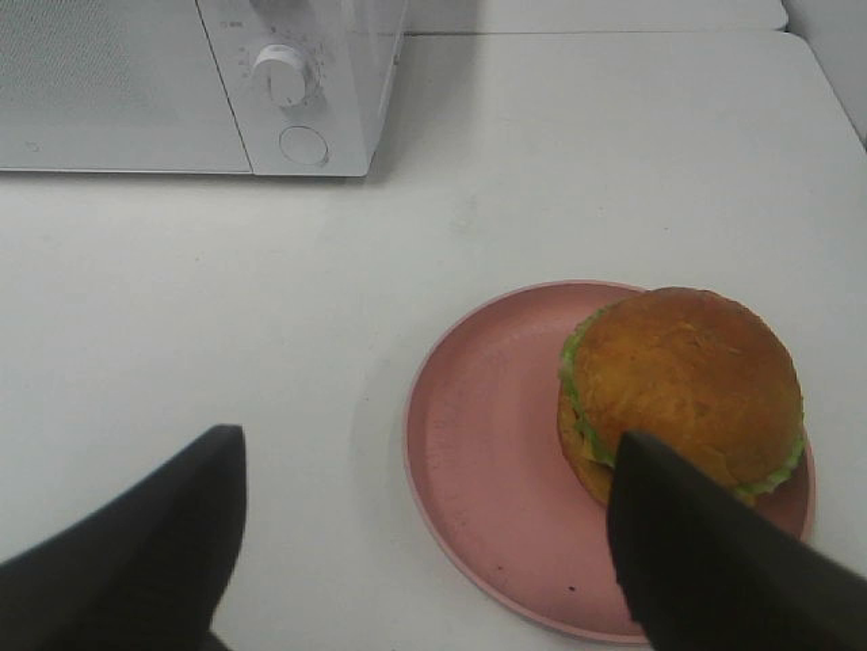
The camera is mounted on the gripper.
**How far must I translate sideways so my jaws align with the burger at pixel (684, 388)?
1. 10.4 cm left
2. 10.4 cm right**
2.

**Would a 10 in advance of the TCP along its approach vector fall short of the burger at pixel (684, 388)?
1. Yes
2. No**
2.

